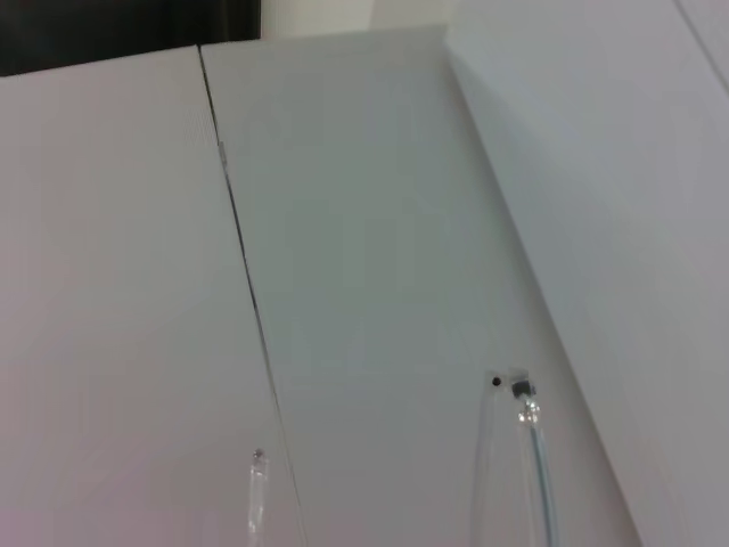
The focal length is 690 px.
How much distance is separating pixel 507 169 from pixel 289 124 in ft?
0.951

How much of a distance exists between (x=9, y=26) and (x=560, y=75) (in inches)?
107.03

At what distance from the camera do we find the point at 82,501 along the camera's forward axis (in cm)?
74.3

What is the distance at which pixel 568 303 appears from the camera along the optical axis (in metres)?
0.778

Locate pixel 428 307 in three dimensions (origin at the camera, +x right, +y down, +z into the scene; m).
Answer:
(0.070, 0.040, 0.856)

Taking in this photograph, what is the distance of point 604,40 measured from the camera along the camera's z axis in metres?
0.627

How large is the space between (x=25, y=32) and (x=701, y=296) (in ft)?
9.663

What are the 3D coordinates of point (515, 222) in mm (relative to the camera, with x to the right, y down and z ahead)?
(180, -66, 868)

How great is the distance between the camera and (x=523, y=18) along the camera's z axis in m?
0.757

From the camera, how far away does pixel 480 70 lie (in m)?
0.883

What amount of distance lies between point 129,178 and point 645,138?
23.62 inches

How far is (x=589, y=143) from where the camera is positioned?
0.678 meters

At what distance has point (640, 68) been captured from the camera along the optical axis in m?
0.584

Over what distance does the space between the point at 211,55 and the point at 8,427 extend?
525 millimetres

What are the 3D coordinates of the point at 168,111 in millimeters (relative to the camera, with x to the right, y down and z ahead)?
(-264, -212, 897)

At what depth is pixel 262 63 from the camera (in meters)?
0.937

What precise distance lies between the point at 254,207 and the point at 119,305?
20.0cm

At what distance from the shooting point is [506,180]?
34.31 inches
